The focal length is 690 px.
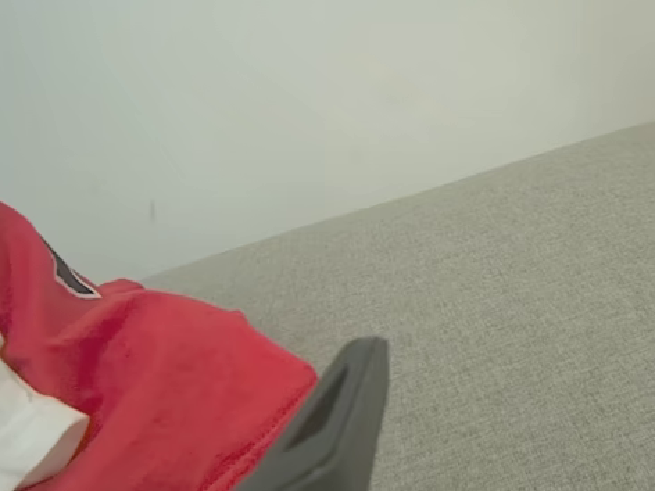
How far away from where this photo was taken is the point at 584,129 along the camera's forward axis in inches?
25.25

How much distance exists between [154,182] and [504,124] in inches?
12.38

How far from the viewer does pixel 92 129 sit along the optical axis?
661 mm

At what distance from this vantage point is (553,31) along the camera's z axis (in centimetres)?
61.4

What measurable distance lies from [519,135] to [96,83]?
0.356 metres

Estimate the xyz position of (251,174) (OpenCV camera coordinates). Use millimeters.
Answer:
(-62, -62, 671)

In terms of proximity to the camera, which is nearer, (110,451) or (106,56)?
(110,451)

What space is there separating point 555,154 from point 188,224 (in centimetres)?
35.3

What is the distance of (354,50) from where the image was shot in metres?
0.629

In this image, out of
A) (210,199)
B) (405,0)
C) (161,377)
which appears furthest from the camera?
(210,199)

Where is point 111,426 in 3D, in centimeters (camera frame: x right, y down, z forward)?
(-7.0, 6.2, 25.4)

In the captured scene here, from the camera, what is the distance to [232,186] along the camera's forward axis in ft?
2.215

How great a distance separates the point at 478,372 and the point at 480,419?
29mm

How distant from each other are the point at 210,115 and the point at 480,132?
23.4 centimetres

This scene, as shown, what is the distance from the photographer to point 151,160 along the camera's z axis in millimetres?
669

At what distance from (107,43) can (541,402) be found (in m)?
0.508

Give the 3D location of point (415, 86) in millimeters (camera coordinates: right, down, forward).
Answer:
(80, -143, 638)

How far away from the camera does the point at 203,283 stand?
0.448 m

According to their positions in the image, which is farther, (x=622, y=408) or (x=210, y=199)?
(x=210, y=199)

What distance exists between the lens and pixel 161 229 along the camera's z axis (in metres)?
0.692

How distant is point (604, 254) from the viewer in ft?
1.065

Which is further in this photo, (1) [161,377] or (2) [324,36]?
(2) [324,36]

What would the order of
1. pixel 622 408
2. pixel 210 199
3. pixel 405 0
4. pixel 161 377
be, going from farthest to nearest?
pixel 210 199 → pixel 405 0 → pixel 161 377 → pixel 622 408
